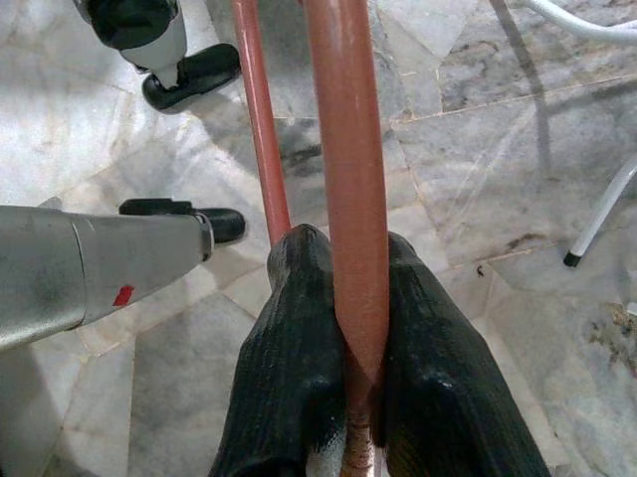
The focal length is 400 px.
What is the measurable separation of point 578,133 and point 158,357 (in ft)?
3.130

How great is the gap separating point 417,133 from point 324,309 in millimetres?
785

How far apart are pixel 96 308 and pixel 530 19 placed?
90.6 centimetres

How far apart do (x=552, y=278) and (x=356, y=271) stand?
92.6cm

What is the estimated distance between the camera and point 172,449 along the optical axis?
0.800m

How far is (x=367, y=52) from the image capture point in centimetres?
6.1

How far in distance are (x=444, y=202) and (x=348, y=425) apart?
0.791 m

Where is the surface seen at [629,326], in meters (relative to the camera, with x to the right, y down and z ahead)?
(0.673, 0.197, 0.867)

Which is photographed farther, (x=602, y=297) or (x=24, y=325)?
(x=602, y=297)

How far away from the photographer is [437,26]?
77.9 cm

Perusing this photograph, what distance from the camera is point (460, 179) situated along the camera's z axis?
2.647 ft

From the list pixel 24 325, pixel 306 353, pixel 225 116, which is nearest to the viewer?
pixel 306 353

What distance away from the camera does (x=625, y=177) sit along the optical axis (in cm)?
71.7

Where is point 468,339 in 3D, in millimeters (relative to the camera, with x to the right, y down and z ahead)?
(22, 15, 59)

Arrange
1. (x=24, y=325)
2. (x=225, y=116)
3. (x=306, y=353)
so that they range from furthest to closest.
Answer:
1. (x=225, y=116)
2. (x=24, y=325)
3. (x=306, y=353)

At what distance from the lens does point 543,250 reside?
83.5 centimetres

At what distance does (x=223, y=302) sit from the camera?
0.784 meters

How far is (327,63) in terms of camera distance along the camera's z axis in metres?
0.060

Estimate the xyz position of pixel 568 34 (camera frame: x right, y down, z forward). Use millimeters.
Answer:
(500, -402, 800)

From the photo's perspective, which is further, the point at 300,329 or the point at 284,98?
the point at 284,98

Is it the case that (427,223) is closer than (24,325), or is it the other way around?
(24,325)

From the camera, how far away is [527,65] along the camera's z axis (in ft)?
2.617

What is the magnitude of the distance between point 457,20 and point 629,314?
717 mm
